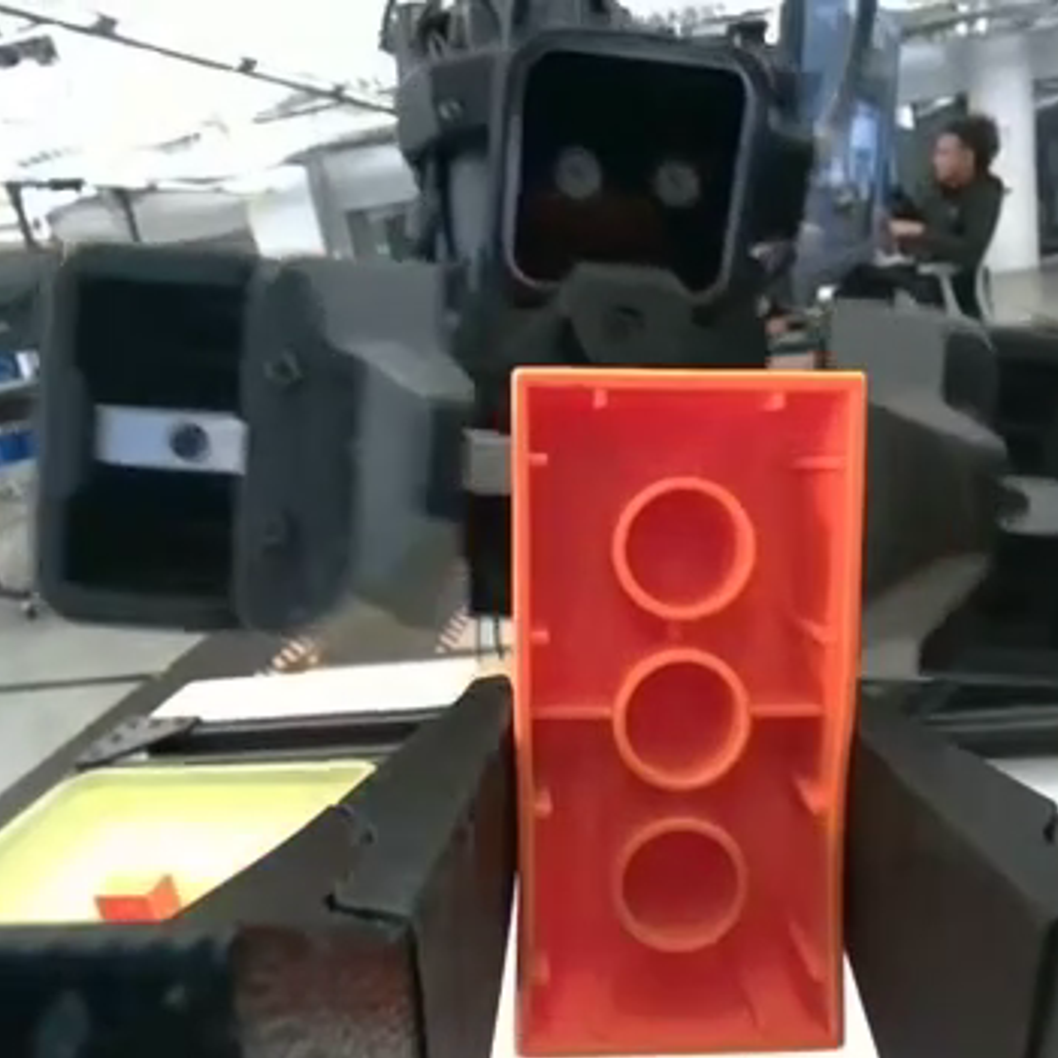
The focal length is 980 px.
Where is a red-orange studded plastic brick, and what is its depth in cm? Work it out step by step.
Position in the image: (687, 470)
Endpoints: (518, 713), (850, 713)
Size in pixels = 850 - 518 = 332 px
Real size ≈ 3.2 cm
Distance = focal length × real size / size in pixels = 980 × 3.2 / 332 = 9.4 cm
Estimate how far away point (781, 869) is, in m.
0.10
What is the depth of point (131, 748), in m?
0.67
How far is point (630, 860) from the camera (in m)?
0.09
